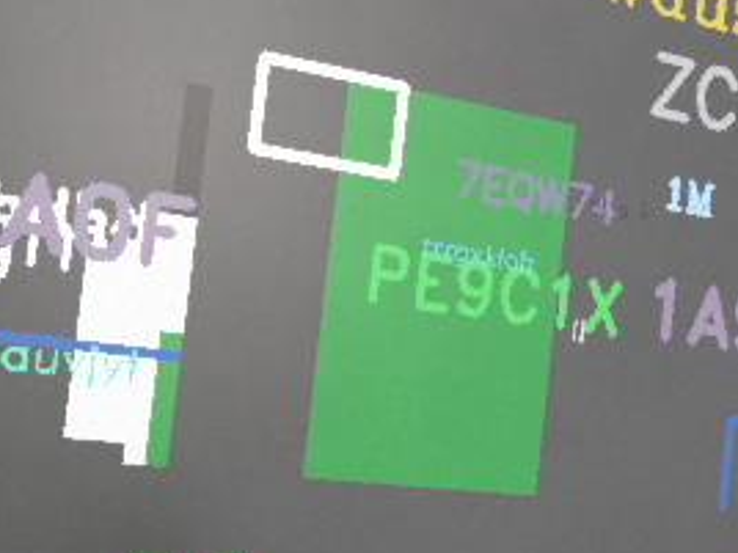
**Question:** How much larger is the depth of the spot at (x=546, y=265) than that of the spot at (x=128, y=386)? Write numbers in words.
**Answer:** one inch

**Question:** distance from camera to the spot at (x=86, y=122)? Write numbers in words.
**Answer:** four inches

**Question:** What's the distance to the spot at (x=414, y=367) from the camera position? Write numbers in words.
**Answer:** five inches

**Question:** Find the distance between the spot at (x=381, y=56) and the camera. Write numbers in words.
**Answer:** five inches

